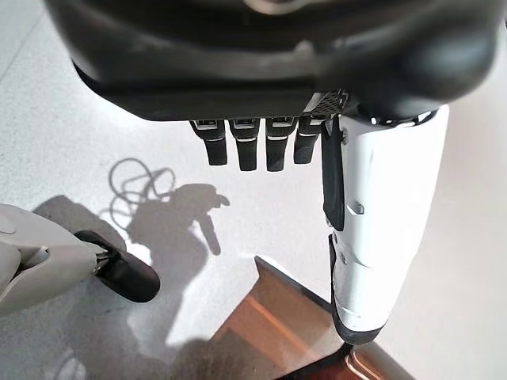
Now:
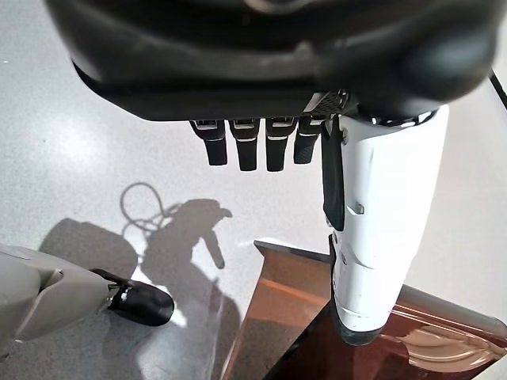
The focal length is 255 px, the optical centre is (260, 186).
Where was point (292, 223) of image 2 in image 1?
[299, 253]
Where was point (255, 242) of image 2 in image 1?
[255, 257]
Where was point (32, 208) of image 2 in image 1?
[64, 144]
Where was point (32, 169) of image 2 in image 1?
[80, 108]
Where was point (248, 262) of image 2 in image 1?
[242, 274]
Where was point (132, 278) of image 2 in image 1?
[128, 246]
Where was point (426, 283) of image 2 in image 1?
[412, 367]
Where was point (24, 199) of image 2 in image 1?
[61, 133]
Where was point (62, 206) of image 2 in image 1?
[92, 152]
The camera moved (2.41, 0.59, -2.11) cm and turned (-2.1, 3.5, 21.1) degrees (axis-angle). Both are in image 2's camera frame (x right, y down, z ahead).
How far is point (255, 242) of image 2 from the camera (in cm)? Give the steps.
In image 1: (255, 257)
Lens distortion: small
With the camera's turn undone = (255, 257) rotated by (2.1, -3.5, -21.1) degrees = (264, 247)
Parallax in x = 264 - 255 = 9 px, too small to triangulate
Depth by eye ≈ 60.2 cm
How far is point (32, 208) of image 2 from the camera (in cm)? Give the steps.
In image 1: (64, 144)
Lens distortion: small
With the camera's turn undone = (64, 144) rotated by (2.1, -3.5, -21.1) degrees = (34, 213)
Parallax in y = 213 - 208 = 5 px, too small to triangulate
Depth by eye ≈ 48.0 cm
